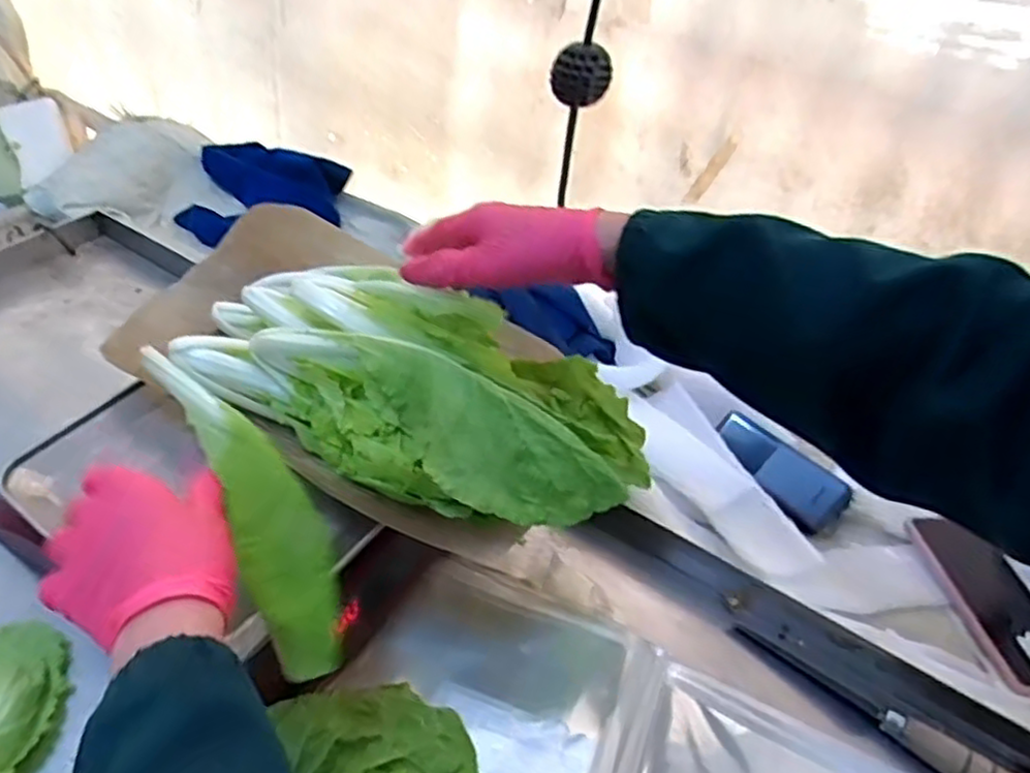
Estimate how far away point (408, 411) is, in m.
0.48
